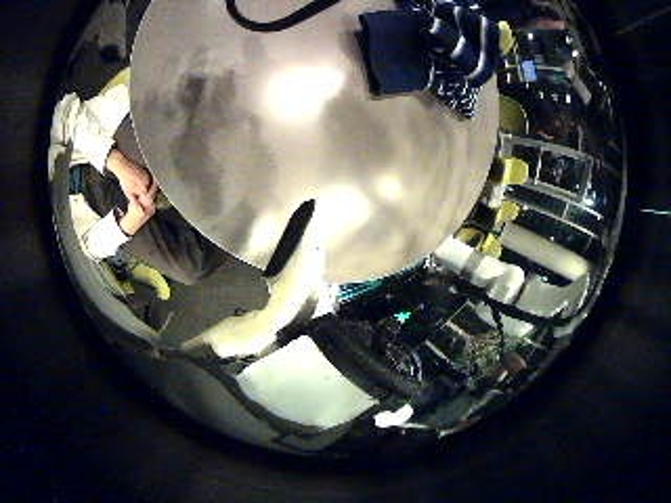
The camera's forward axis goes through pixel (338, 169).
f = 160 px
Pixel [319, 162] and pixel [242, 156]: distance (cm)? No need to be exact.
approx. 8 cm
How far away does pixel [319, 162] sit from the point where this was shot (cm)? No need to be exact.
approx. 17 cm
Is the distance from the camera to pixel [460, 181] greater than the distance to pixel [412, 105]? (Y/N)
Y
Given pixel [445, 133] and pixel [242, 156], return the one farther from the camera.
pixel [445, 133]
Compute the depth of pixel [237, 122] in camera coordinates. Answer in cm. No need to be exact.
approx. 12 cm
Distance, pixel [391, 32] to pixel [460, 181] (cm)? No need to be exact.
approx. 34 cm
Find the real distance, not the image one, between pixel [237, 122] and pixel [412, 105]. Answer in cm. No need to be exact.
approx. 22 cm
